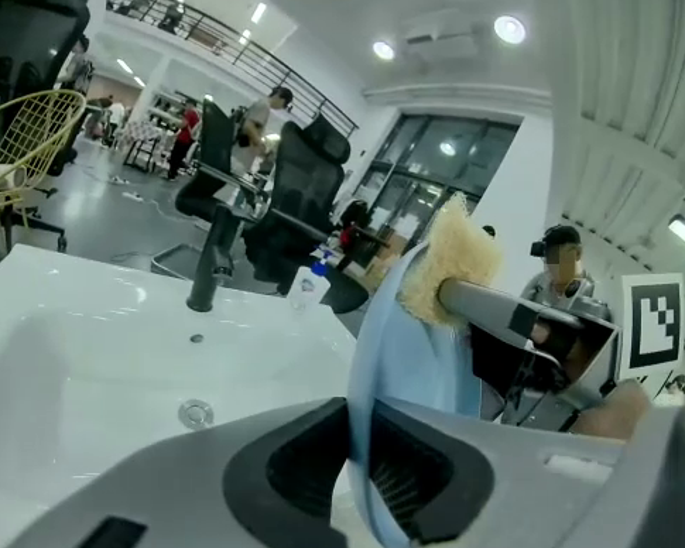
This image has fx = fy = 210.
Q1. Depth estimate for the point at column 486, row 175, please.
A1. 3.34 meters.

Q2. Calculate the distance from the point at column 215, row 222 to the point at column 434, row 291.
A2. 0.30 meters.

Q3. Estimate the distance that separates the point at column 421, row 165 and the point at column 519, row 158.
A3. 2.00 meters.

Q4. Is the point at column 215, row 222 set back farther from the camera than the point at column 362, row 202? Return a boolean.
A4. False

